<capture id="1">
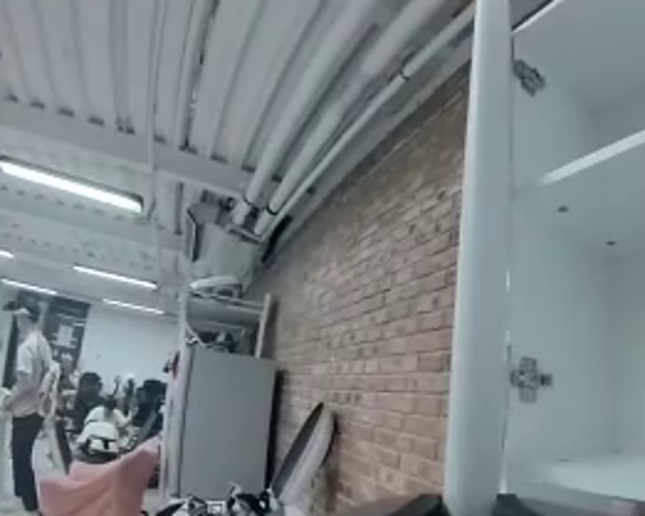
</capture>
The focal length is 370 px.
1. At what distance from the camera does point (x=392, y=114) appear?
169 cm
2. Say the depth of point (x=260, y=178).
238 cm
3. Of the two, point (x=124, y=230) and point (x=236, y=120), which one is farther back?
Point (x=124, y=230)
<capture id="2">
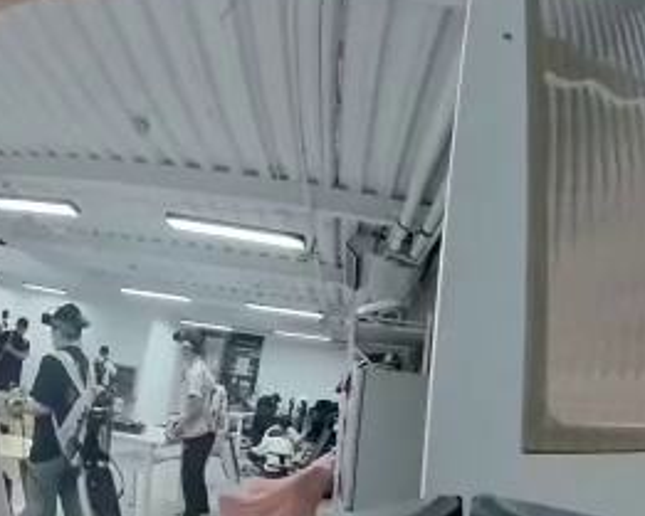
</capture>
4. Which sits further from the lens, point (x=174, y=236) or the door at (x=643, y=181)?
Point (x=174, y=236)
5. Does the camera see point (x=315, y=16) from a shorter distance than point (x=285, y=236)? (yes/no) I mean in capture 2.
Yes
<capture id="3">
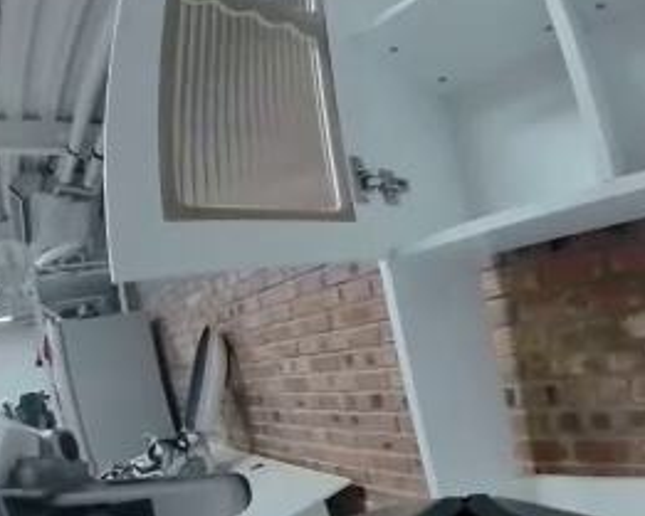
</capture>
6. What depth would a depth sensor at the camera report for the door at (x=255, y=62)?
43 cm
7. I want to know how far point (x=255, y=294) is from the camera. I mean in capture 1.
398 cm
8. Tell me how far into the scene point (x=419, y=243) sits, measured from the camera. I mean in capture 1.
122 cm
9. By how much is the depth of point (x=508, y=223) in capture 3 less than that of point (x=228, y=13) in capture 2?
148 cm
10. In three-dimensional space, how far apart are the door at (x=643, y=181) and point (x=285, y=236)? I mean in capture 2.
327 cm
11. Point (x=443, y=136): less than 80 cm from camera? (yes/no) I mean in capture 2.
No
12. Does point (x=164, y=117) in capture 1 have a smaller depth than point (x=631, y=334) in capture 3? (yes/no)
No
